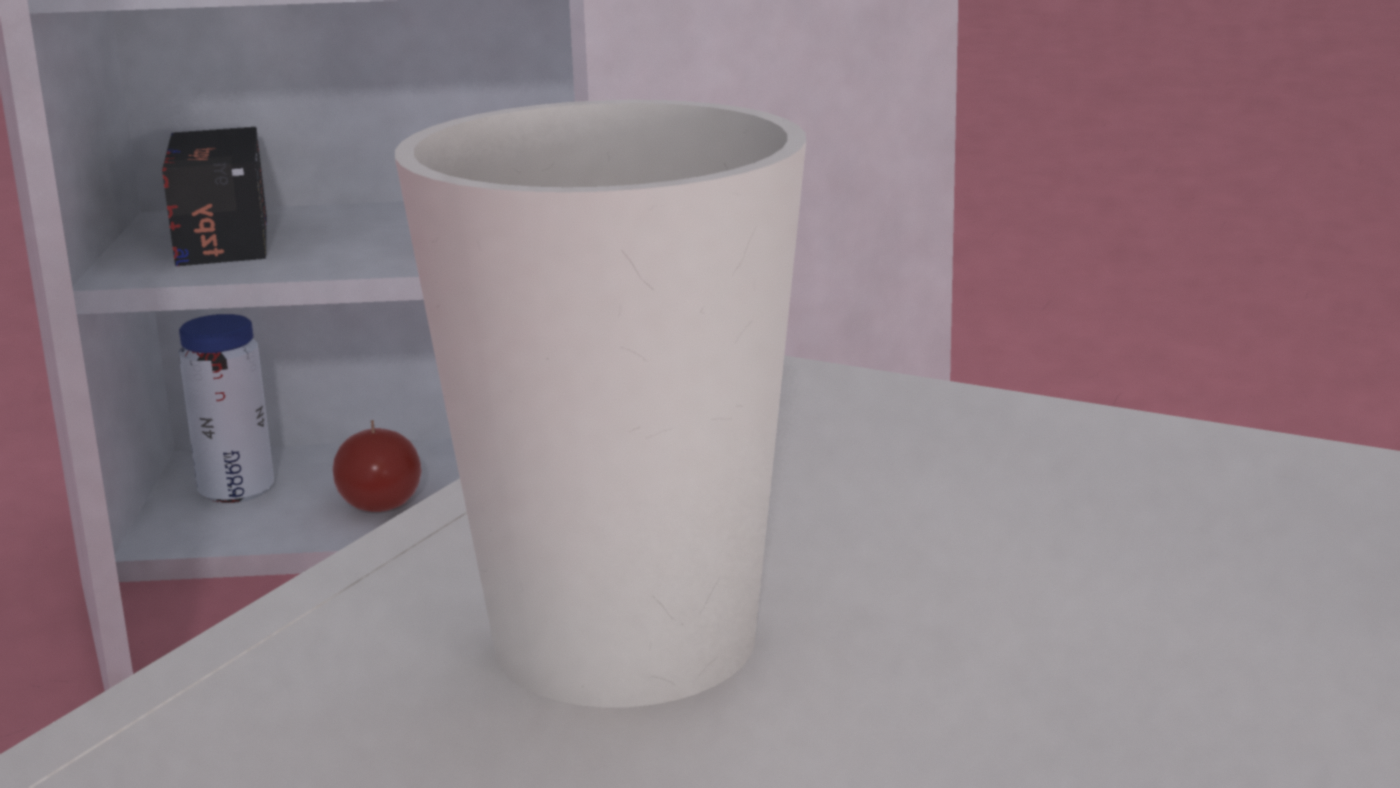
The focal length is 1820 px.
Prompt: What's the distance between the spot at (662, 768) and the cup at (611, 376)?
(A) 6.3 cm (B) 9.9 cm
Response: A

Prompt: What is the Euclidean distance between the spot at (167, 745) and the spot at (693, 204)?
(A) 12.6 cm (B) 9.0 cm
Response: A

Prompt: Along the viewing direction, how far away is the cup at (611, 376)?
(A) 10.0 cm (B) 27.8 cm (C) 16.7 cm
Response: B

